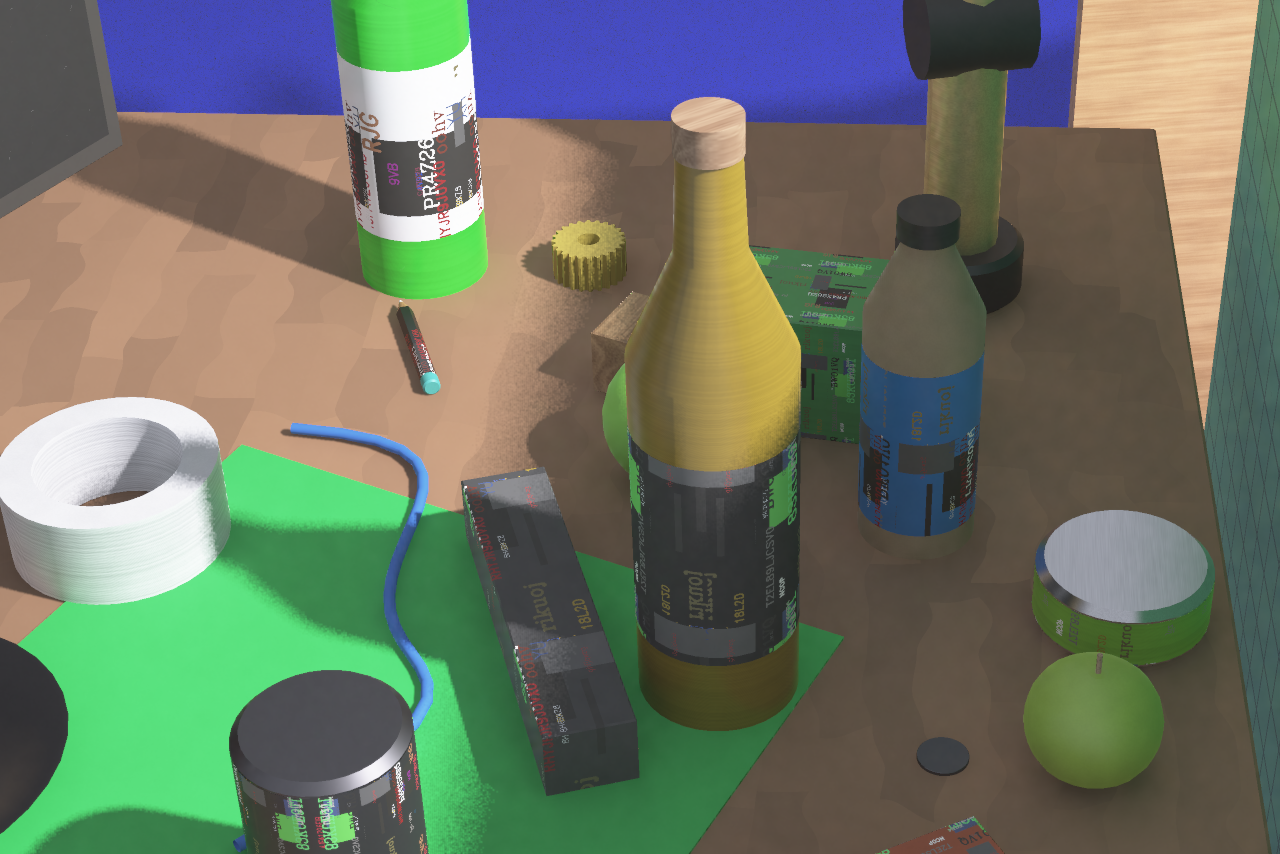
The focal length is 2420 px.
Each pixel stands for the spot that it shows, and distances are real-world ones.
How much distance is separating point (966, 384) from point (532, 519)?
0.222 m

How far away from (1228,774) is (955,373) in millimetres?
225

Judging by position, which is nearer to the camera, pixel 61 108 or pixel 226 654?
pixel 226 654

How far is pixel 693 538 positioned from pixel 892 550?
19.6 centimetres

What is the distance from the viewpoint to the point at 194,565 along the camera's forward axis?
1.221m

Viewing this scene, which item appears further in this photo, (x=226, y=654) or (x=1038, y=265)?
(x=1038, y=265)

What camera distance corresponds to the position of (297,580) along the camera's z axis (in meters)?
1.219

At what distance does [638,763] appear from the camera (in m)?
1.089

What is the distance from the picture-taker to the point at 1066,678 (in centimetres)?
106.2

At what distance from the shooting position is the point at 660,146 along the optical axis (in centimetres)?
157.3

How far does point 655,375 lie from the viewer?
101.8 cm

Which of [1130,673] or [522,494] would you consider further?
[522,494]

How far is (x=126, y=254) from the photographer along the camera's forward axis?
4.871 ft

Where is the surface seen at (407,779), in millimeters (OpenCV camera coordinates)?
(-93, 141, 969)

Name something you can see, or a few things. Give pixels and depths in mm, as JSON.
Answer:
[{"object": "gear", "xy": [589, 255], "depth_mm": 1422}]

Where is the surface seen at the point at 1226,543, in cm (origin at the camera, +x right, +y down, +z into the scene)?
(38.7, 7.7, 159.6)

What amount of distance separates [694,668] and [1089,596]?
193 mm

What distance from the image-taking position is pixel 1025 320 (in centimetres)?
139.2
